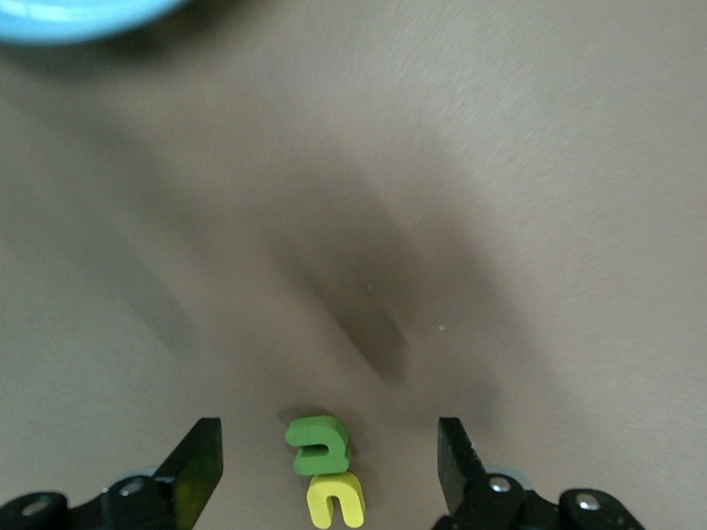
Find the left/right offset of the blue plate at column 28, row 21 relative to the tips of the gripper. Give it in centimetres. Roughly is fine. Approximately 9 centimetres left.
Should the arm shift up or down, in the image from its camera, to be aimed at the blue plate at column 28, row 21? The gripper should go up.
